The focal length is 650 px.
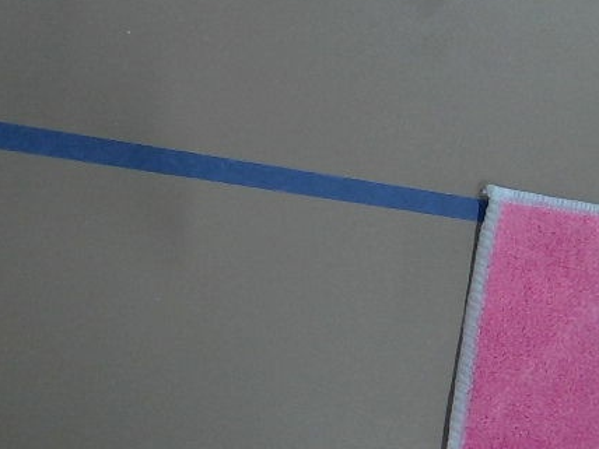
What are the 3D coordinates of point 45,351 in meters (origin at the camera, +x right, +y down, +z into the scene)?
(-0.096, 0.048, 0.244)

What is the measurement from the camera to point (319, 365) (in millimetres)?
273

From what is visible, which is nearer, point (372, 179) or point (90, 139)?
point (90, 139)

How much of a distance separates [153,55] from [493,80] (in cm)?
15.0

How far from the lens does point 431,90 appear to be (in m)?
0.284

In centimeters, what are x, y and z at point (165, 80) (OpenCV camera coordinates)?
(-5.3, -5.7, 25.3)

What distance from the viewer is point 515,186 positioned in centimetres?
29.6

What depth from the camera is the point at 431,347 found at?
28.7cm

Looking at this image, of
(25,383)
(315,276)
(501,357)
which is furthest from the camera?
(501,357)

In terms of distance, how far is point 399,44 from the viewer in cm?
27.9

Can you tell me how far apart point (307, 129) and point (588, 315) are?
15.9cm

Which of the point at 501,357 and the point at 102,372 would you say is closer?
the point at 102,372

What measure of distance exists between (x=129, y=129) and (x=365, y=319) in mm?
125

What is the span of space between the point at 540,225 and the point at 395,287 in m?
0.076

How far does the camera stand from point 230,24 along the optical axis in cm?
25.9

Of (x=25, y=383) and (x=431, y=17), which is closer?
(x=25, y=383)

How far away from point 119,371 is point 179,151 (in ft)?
0.290

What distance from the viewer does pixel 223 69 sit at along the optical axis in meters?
0.259

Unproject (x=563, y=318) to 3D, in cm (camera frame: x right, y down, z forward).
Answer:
(12.1, 4.3, 30.2)

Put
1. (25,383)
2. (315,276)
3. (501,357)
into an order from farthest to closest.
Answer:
(501,357) → (315,276) → (25,383)

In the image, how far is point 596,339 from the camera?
30.9cm

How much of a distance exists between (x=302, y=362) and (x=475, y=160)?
117mm

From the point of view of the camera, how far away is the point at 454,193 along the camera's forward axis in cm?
28.8
